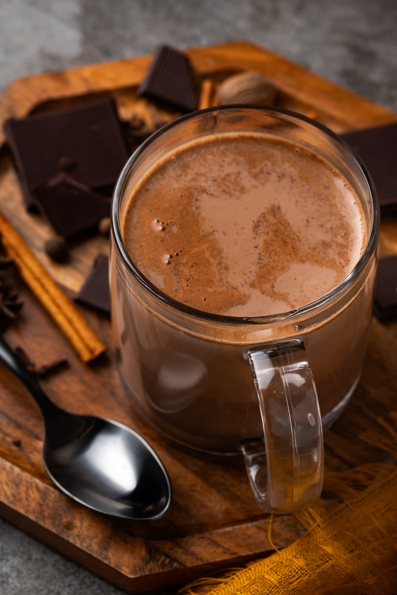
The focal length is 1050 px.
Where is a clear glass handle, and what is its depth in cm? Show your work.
Location: (285, 431)
Opposite edges: (283, 342), (287, 511)
Size in the image = sqrt((287 - 283)^2 + (511 - 342)^2) = 169 px
Physical size ≈ 5.0 cm
Distance from the camera = focal length * physical size / size in the image = 1050 * 5.0 / 169 = 31.1 cm
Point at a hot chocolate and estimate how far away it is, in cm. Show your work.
Location: (244, 226)
Opposite edges: (123, 222), (364, 229)
Size in the image = sqrt((364 - 123)^2 + (229 - 222)^2) = 241 px
Physical size ≈ 7.9 cm
Distance from the camera = focal length * physical size / size in the image = 1050 * 7.9 / 241 = 34.4 cm
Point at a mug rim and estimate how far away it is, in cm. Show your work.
Location: (225, 318)
Opposite edges: (110, 220), (377, 232)
Size in the image = sqrt((377 - 110)^2 + (232 - 220)^2) = 267 px
Physical size ≈ 8.1 cm
Distance from the camera = focal length * physical size / size in the image = 1050 * 8.1 / 267 = 31.9 cm
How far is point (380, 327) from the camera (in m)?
0.40
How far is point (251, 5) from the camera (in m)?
0.55
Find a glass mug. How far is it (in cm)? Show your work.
Location: (246, 353)
Opposite edges: (225, 109), (267, 510)
Size in the image = sqrt((267 - 225)^2 + (510 - 109)^2) = 403 px
Physical size ≈ 12.7 cm
Distance from the camera = focal length * physical size / size in the image = 1050 * 12.7 / 403 = 33.1 cm
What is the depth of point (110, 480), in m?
0.36
